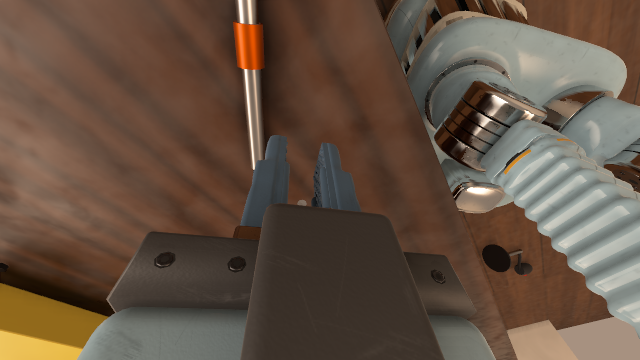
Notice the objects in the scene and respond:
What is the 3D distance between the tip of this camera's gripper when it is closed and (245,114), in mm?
105

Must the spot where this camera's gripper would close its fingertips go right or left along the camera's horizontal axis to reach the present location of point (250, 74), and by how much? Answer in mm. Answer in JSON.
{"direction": "left", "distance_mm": 44}

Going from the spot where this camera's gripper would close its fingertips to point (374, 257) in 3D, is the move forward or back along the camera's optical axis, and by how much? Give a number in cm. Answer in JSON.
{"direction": "back", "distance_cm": 10.8}

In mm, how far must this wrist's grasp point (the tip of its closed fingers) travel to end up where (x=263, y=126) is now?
91

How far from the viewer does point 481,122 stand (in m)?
0.35

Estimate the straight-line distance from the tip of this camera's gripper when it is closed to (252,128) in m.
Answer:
0.09

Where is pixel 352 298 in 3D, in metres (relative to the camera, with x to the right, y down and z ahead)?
(0.006, 0.020, 0.041)

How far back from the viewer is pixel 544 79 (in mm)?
523

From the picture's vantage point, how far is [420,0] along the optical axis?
2.296ft

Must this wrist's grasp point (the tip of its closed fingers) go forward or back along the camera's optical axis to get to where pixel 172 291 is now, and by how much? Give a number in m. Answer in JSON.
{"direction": "back", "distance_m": 0.101}

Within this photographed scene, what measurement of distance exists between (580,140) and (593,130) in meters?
0.03

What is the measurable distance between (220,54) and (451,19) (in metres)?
0.66

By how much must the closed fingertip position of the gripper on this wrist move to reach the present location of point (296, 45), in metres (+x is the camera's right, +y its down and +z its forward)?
(-0.007, -0.095, 0.040)

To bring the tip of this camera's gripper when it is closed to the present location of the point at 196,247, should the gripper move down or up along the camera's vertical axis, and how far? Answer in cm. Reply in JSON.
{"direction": "down", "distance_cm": 3.3}

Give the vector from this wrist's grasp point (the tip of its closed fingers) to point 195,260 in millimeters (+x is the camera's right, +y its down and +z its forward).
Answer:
(-20, 36, -94)

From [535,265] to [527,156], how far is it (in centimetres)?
240.7

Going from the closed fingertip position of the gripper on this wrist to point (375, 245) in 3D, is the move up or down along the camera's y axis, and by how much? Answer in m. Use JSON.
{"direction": "down", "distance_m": 0.029}

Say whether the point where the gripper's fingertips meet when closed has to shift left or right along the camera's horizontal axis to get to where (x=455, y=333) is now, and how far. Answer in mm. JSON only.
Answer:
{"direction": "right", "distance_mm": 47}

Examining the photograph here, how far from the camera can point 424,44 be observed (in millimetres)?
646

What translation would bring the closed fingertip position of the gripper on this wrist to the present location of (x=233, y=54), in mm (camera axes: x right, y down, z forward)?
(-59, -88, 41)
